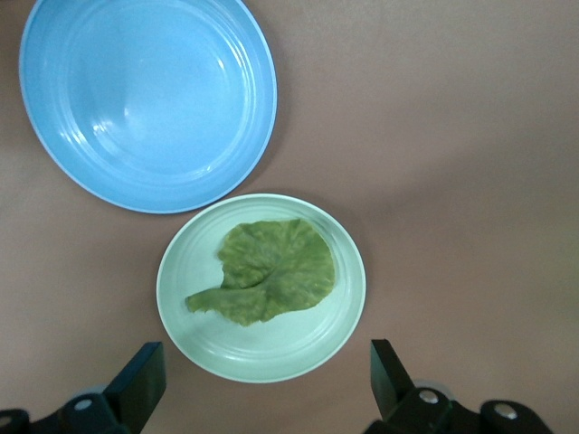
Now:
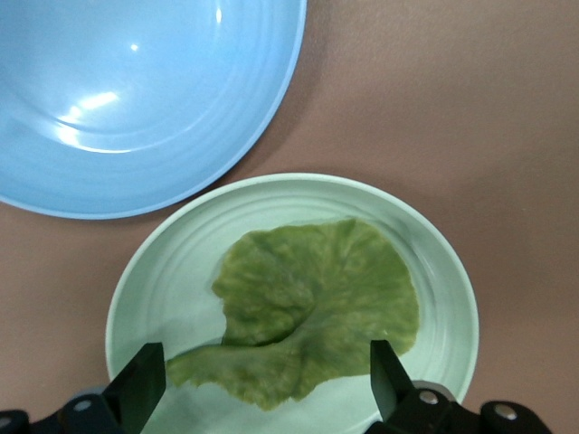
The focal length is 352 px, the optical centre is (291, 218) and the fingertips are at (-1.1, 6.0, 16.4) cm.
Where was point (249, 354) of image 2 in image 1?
[236, 293]
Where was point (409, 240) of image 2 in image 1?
[330, 232]
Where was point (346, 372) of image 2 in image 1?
[293, 308]
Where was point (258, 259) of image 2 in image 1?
[244, 239]
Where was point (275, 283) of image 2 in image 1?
[253, 253]
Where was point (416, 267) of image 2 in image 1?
[335, 247]
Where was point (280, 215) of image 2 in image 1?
[257, 215]
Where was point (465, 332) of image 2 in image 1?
[359, 287]
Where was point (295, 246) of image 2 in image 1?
[265, 232]
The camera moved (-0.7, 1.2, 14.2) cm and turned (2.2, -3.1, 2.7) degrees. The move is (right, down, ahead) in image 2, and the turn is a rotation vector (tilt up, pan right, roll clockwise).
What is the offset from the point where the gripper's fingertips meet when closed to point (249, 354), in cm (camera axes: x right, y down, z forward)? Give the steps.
Same point in image 1: (236, 293)
Lens distortion: small
With the camera's turn undone = (236, 293) rotated by (-2.2, 3.1, -2.7) degrees = (259, 309)
Shift in y = 309 - 354 = -45 px
Pixels from centre = 309 - 218 = 91 px
Depth = (focal length · move down - pixels from centre · move ahead) / shift = (352 · 1.2 - 91 · 14.2) / (-45) = (422.4 - 1292.2) / (-45) = -869.8 / (-45) = 19.3 cm
Right of the camera = (x - centre x) · depth / focal length = (249 - 291) · 19.3 / 352 = -2.3 cm
Down from the camera = (y - centre y) · depth / focal length = (354 - 218) · 19.3 / 352 = 7.5 cm
Offset = (right, down, depth) - fingertips = (-2.3, 7.5, 19.3) - (-1.1, 6.0, 16.4) = (-1.2, 1.5, 2.9) cm
Is that point where the fingertips would close? no
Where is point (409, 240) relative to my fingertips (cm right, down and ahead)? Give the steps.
Same point in image 1: (330, 232)
Lens distortion: small
With the camera's turn undone = (330, 232) rotated by (-2.2, 3.1, -2.7) degrees = (350, 243)
Shift in x = 350 - 409 = -59 px
Pixels from centre = 350 - 291 = 59 px
Depth = (focal length · move right - pixels from centre · move ahead) / shift = (352 · (-0.7) - 59 · 14.2) / (-59) = (-246.4 - 837.8) / (-59) = -1084.2 / (-59) = 18.4 cm
Right of the camera = (x - centre x) · depth / focal length = (409 - 291) · 18.4 / 352 = 6.2 cm
Down from the camera = (y - centre y) · depth / focal length = (240 - 218) · 18.4 / 352 = 1.1 cm
Offset = (right, down, depth) - fingertips = (6.2, 1.1, 18.4) - (-1.1, 6.0, 16.4) = (7.3, -4.9, 2.0) cm
Is that point where the fingertips would close? no
